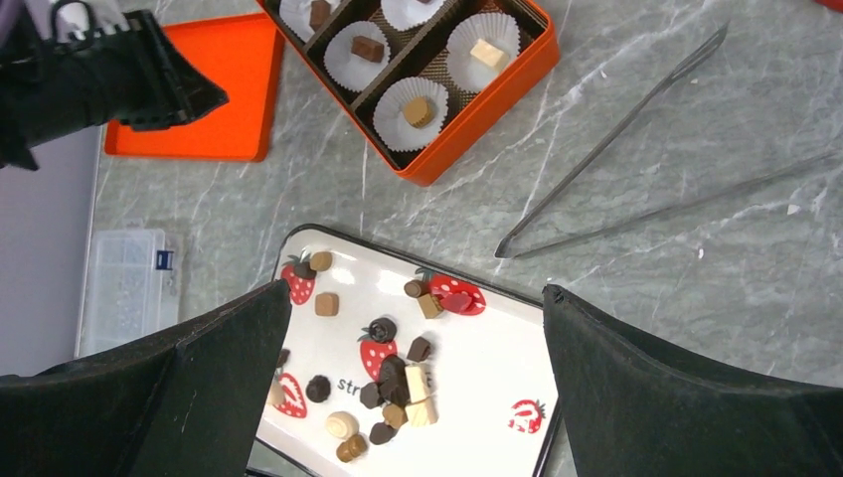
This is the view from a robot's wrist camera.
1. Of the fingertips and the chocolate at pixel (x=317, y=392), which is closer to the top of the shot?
the fingertips
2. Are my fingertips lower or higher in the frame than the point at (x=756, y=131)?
lower
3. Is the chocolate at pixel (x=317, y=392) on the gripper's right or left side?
left
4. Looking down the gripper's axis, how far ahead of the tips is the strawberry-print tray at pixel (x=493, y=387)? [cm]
7.7 centimetres
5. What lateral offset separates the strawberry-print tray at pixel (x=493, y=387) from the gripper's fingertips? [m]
right 0.068 metres
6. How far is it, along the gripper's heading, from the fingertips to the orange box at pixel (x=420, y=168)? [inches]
9.5 inches
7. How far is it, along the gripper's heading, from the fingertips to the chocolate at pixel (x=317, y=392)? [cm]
9.4 centimetres
